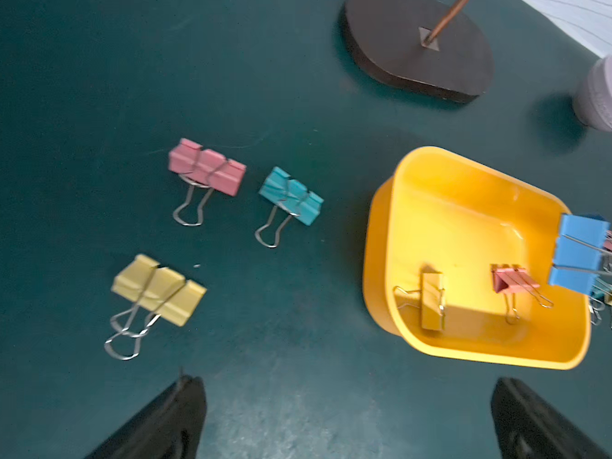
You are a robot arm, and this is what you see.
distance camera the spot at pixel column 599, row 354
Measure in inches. Approximately 13.9 in
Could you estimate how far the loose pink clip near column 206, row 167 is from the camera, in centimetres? Approximately 25.0 cm
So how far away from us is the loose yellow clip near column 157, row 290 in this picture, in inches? Approximately 8.9 in
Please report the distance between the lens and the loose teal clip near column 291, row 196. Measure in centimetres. Approximately 26.1 cm
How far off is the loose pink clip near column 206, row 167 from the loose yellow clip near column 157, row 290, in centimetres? Approximately 9.0 cm
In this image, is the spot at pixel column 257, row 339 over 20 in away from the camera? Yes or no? No
